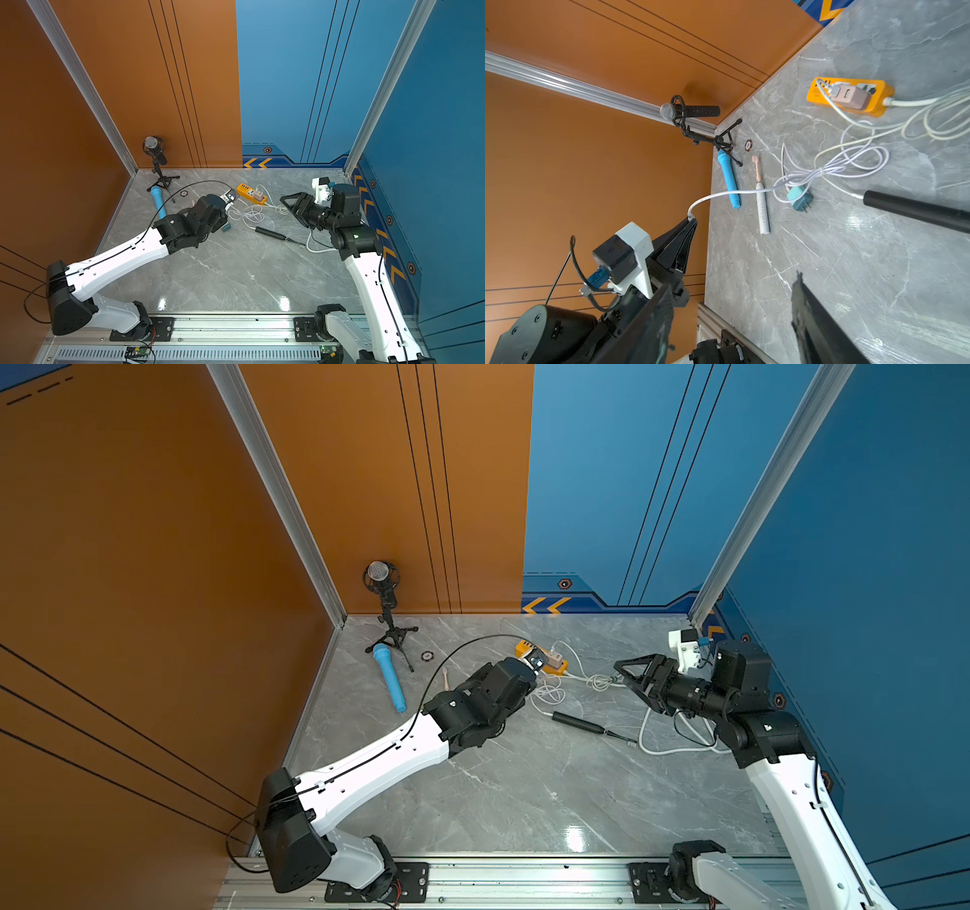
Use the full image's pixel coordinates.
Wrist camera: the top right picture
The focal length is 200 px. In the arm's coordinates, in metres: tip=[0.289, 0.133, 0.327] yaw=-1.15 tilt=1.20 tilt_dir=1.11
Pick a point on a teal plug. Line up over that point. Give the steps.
Teal plug: pixel (799, 196)
Where the gripper would land: (954, 271)
Offset right in the image ≈ -0.205 m
Offset up in the image ≈ 0.129 m
Image right, in the arm's axes = (cos(yaw), sin(yaw)) = (cos(-1.15), sin(-1.15)) = (0.408, -0.913)
Image up, in the arm's axes = (-sin(yaw), cos(yaw)) = (0.913, 0.408)
Move = offset right · image right + offset up · image up = -0.205 · (0.408, -0.913) + 0.129 · (0.913, 0.408) = (0.034, 0.240) m
New position = tip + move = (0.289, 0.133) + (0.034, 0.240) = (0.323, 0.373) m
Distance to move = √(0.034² + 0.240²) = 0.242 m
Lined up already (within 0.02 m)? 0.242 ≥ 0.02, so no
